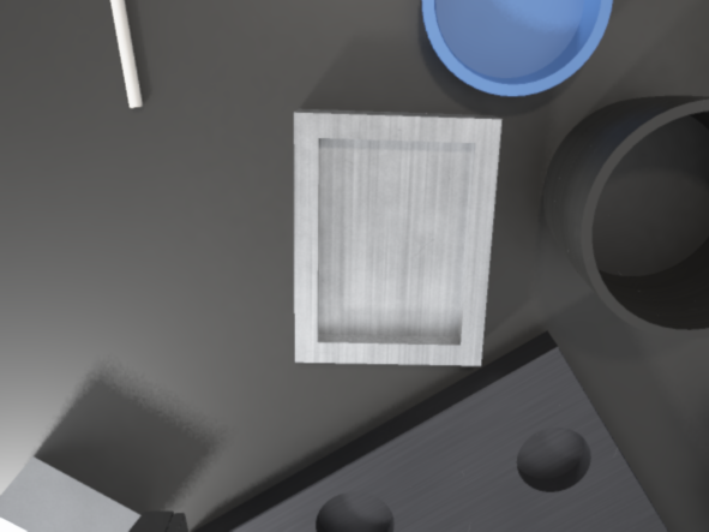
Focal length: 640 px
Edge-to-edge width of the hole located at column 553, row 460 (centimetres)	3
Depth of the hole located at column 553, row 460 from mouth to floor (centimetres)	1
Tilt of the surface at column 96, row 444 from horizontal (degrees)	0
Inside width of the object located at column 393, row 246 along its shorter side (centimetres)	5
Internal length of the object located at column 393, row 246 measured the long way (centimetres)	8
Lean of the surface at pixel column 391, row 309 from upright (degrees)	90
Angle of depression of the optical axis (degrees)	72
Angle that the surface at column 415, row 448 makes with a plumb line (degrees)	90
